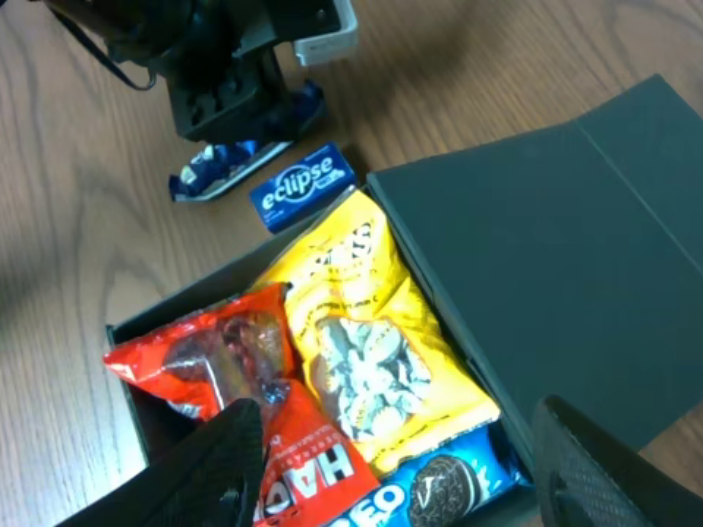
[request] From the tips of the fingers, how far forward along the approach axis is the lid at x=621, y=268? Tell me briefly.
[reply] About 200 mm along the axis.
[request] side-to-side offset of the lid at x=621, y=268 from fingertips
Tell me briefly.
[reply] Around 144 mm right.
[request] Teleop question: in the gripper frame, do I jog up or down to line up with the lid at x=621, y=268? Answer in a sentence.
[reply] The gripper should go down.
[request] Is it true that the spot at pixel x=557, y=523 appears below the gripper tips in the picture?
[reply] Yes.
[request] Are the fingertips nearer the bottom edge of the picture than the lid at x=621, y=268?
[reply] Yes.
